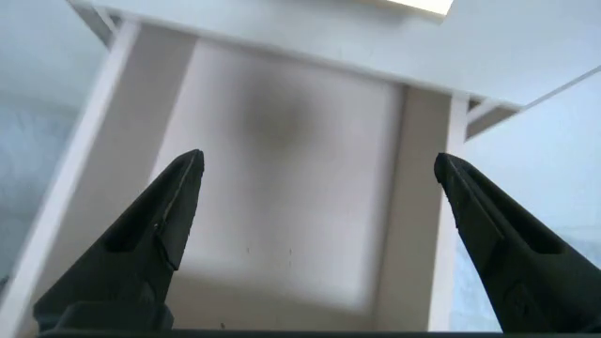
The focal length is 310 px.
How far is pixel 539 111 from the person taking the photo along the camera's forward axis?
27.3 cm

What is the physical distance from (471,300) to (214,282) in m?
0.66

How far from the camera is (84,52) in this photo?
0.31 metres

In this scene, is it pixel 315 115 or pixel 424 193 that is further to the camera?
pixel 315 115

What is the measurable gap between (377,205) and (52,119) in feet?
1.94

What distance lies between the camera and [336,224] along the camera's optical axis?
0.41 meters

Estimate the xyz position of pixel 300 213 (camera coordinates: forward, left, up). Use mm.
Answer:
(414, -2, -61)

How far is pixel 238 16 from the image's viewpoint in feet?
0.72

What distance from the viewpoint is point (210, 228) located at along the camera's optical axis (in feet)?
1.32

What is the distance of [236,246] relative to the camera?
0.40 meters

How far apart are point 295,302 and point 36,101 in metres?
0.50

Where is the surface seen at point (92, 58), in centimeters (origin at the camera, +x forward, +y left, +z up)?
(32.2, 21.8, 11.6)

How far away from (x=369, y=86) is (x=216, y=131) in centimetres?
23.0

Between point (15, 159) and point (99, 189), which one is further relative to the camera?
point (15, 159)

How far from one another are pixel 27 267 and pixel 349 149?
36.1cm

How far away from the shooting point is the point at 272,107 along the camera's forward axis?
17.37 inches

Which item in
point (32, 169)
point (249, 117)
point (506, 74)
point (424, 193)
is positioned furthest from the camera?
point (32, 169)

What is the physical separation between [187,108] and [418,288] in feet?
1.19

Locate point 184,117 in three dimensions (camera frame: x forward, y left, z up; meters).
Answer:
(0.426, 0.159, 0.070)

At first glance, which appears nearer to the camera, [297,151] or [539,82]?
[539,82]

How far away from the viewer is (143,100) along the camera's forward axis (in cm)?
34.5

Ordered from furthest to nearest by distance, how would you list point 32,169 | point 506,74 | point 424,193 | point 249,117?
point 32,169 → point 249,117 → point 424,193 → point 506,74

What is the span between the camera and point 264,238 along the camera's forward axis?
404 mm
